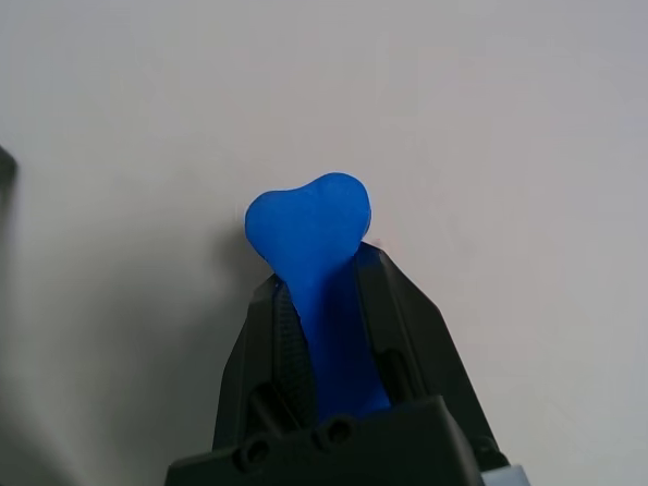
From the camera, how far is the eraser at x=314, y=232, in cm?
12.0 cm.
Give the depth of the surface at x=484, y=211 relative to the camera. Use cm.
18.8 cm.
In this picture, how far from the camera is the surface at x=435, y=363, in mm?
87 mm.
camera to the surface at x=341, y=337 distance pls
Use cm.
12.0 cm.
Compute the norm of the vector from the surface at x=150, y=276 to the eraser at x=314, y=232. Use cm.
8.0 cm.
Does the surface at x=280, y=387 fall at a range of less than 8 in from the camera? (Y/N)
Y.
